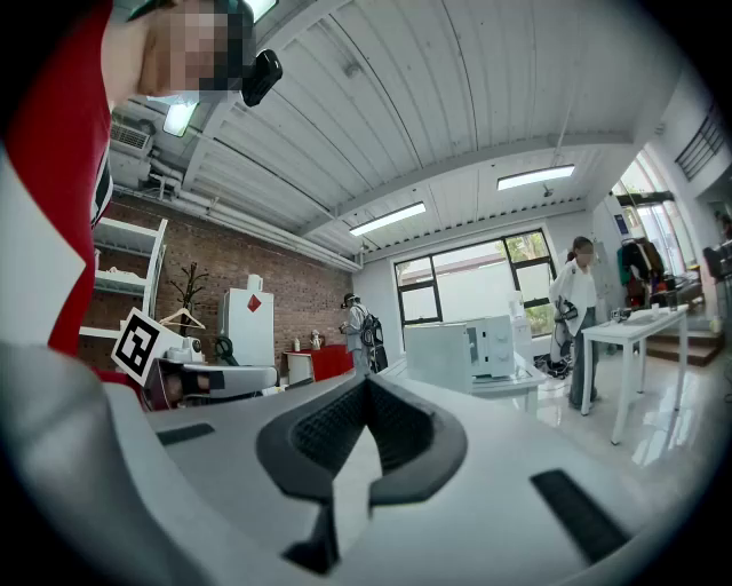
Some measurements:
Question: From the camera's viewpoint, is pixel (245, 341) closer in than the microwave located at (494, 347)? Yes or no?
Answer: no

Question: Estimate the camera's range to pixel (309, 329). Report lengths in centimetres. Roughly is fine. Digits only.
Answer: 288

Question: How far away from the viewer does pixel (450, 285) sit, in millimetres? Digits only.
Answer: 3369

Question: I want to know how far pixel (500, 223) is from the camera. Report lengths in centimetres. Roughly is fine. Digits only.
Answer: 268

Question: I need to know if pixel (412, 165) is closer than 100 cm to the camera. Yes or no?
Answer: no

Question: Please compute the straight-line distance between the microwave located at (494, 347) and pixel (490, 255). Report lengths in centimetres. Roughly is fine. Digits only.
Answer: 332

